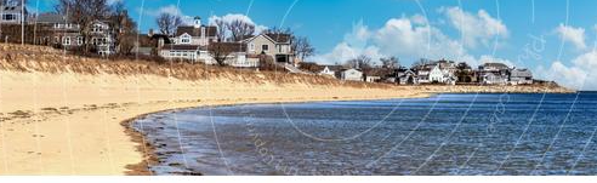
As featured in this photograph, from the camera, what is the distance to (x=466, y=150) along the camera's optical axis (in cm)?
2882

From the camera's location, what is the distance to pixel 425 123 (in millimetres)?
49995

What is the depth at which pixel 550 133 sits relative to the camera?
138 feet

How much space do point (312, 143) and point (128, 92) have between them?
3939cm

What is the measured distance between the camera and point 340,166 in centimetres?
2234

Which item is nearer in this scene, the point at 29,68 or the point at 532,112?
the point at 29,68

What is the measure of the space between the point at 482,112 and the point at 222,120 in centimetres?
3607

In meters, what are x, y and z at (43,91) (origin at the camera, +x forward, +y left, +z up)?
(53.71, 16.73, 0.00)

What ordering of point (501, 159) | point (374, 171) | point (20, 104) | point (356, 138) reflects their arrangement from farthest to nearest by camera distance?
point (20, 104) > point (356, 138) > point (501, 159) > point (374, 171)

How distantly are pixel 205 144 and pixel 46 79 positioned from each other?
112 ft

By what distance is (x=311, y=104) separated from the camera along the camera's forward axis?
79.8 metres

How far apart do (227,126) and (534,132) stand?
646 inches

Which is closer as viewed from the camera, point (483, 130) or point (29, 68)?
point (483, 130)

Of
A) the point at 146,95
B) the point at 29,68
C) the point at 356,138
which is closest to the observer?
the point at 356,138

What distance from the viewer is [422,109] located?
2936 inches

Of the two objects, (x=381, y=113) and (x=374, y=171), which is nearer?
(x=374, y=171)

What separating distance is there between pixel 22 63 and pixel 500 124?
33.8m

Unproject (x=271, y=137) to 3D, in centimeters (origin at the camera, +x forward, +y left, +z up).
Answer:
(3357, 113, -193)

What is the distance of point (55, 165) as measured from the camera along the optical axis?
60.3 ft

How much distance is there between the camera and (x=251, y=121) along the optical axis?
1742 inches

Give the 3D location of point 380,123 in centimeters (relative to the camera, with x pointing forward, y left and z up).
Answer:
(4832, -498, -192)

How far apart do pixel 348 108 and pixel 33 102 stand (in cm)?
3258

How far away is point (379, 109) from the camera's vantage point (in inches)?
2808
